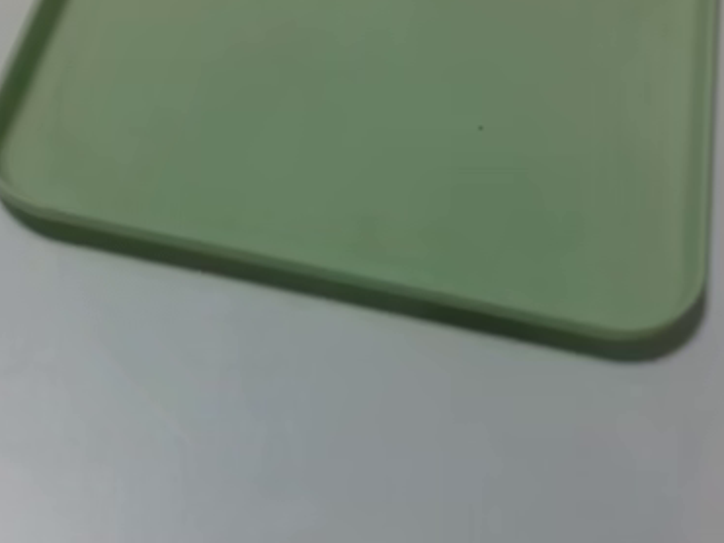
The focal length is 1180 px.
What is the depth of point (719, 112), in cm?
45.7
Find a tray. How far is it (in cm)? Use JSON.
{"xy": [387, 49], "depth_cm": 46.2}
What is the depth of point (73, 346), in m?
0.391
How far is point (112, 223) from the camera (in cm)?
40.9
